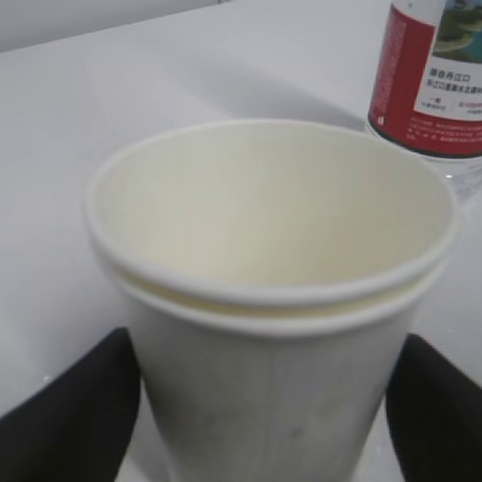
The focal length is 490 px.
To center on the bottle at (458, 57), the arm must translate right.
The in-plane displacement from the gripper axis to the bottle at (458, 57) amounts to 7 cm right and 6 cm up.
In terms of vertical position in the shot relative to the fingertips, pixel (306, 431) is further down.
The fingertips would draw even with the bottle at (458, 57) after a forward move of 8 cm.
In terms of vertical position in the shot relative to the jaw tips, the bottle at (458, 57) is further up.
